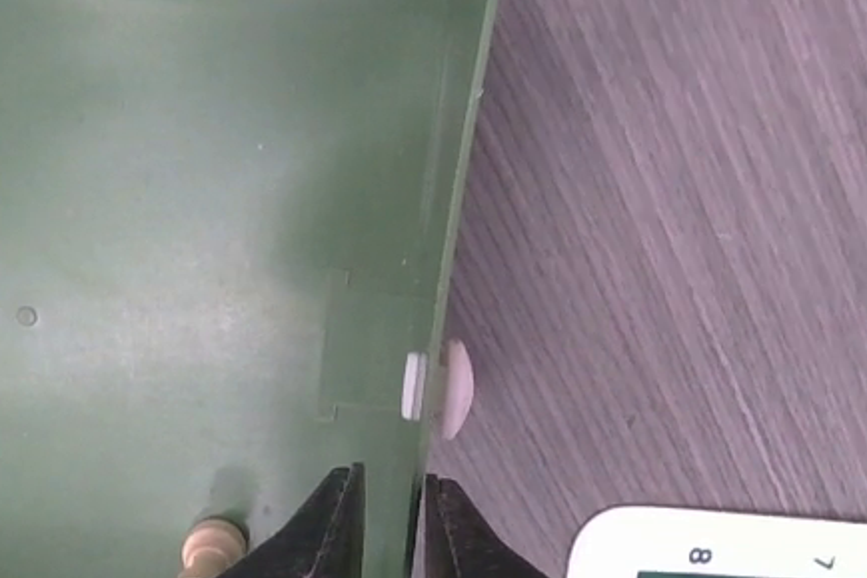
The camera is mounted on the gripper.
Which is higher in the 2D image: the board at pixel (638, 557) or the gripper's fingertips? the gripper's fingertips
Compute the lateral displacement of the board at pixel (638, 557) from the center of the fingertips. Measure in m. right by 0.068 m
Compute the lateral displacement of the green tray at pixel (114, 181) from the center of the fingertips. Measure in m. left by 0.067 m
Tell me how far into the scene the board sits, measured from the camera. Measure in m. about 0.220 m
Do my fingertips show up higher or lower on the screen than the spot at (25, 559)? higher
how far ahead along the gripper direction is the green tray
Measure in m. about 0.076 m
